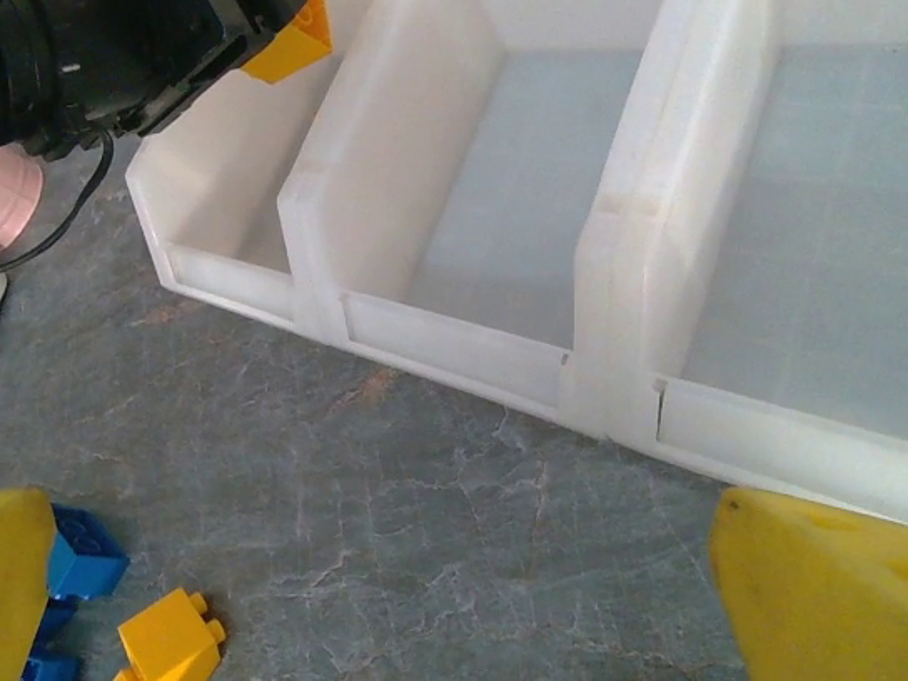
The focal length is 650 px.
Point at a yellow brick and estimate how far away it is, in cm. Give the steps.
Location: (171, 640)
Edges: (119, 634), (226, 634)
Size in pixels = 226 − 119 = 107 px
Physical size ≈ 4.3 cm
Depth = focal length × physical size ÷ size in pixels = 650 × 4.3 ÷ 107 = 26.1 cm
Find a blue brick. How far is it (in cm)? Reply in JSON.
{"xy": [82, 564], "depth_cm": 30.2}
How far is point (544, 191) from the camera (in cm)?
28.4
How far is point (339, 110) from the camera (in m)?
0.257
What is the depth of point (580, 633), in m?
0.211
